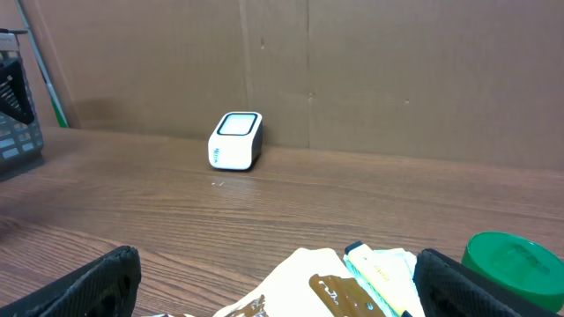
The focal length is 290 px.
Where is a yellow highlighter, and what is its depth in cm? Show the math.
Pixel: (402, 299)
Endpoints: (376, 291), (392, 275)
Apparent size = sqrt((392 - 376)^2 + (291 - 275)^2) = 23 px
True size ≈ 2.2 cm
Depth = focal length * true size / apparent size = 290 * 2.2 / 23 = 27.7 cm
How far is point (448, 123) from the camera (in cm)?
53.3
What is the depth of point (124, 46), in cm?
73.0
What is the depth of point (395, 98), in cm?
54.8
